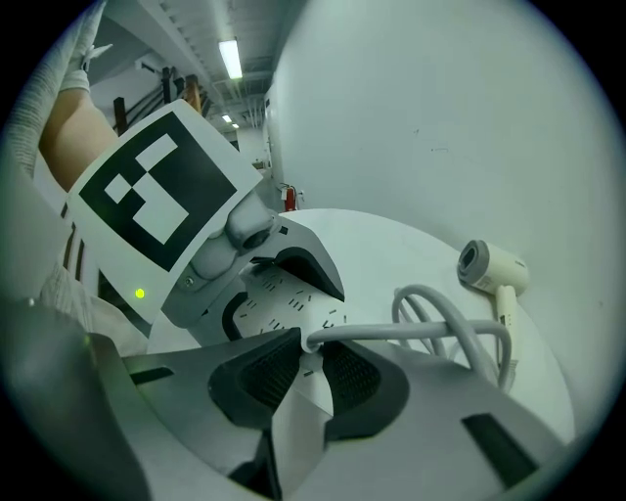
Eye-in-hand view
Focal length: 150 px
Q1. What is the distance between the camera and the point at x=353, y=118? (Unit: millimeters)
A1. ~455 mm

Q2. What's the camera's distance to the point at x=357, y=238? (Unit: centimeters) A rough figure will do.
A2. ~28 cm

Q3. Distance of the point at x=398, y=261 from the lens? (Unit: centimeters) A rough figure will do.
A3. ~23 cm

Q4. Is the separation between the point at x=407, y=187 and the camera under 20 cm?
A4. nope

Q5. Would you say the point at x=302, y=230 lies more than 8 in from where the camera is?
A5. nope

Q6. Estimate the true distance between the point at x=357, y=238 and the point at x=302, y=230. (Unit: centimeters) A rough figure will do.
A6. ~17 cm

